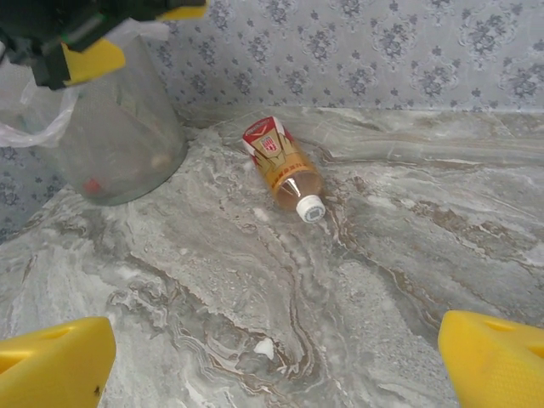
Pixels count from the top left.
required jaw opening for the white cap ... 1.2in.
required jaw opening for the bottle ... 2.3in.
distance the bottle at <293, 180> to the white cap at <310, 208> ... 1.6in.
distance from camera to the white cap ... 14.8in.
